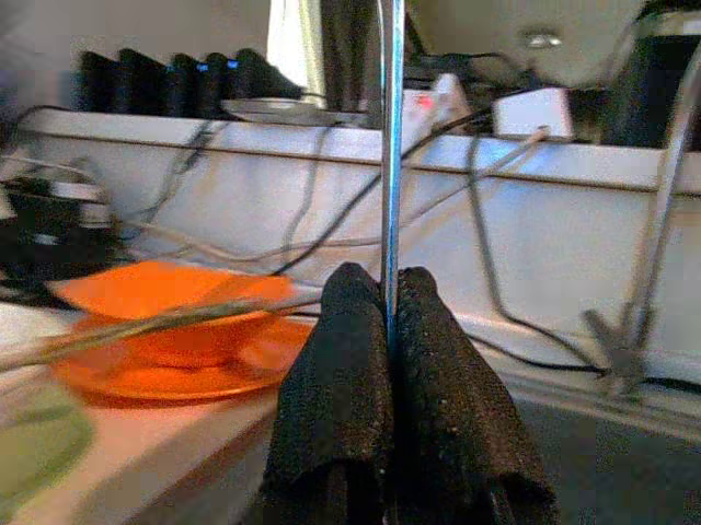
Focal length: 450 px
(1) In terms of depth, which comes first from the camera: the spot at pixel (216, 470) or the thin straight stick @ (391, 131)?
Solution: the thin straight stick @ (391, 131)
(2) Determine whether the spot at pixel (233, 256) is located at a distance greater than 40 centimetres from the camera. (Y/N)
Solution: Y
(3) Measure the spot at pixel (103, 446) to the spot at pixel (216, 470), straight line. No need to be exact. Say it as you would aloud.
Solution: seven centimetres
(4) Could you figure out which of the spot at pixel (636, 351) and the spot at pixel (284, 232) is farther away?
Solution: the spot at pixel (284, 232)
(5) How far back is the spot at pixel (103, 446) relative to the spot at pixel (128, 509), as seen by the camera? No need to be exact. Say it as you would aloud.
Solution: four centimetres
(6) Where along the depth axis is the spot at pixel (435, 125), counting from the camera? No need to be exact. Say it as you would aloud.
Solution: forty-nine centimetres
